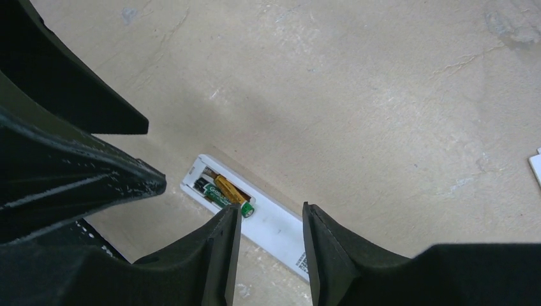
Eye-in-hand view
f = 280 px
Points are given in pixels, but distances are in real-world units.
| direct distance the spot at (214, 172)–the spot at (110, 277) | 0.191 m |
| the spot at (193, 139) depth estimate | 0.251 m |
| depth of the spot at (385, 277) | 0.047 m |
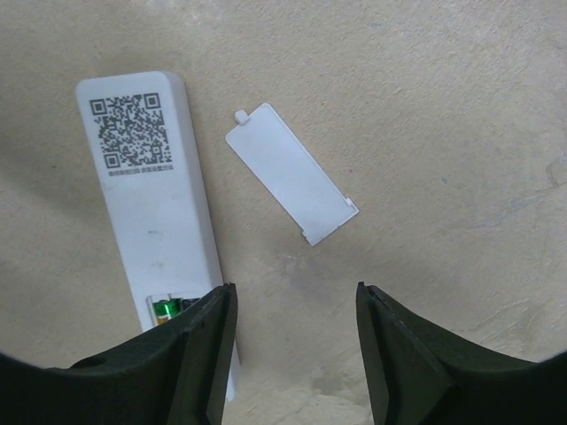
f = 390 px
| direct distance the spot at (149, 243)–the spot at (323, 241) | 0.076 m |
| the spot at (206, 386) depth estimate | 0.105 m |
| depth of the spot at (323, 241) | 0.179 m |
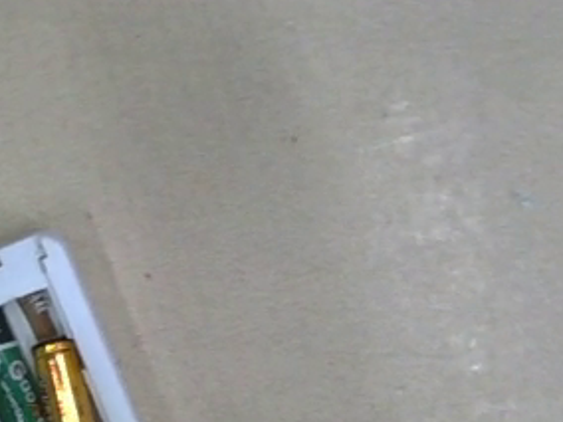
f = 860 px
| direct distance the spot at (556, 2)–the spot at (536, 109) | 0.026 m |
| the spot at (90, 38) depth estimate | 0.202 m |
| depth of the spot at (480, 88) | 0.224 m |
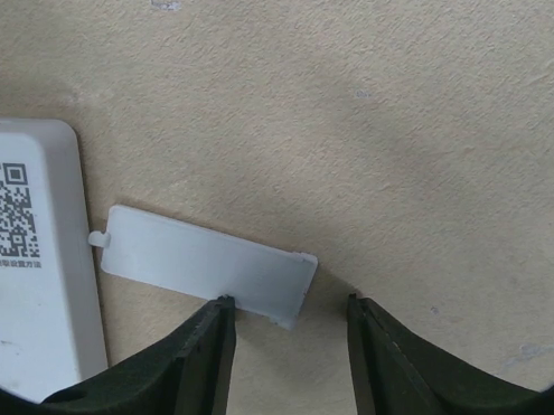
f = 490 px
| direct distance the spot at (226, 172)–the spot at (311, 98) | 0.032 m |
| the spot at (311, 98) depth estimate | 0.130 m |
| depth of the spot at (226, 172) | 0.139 m |
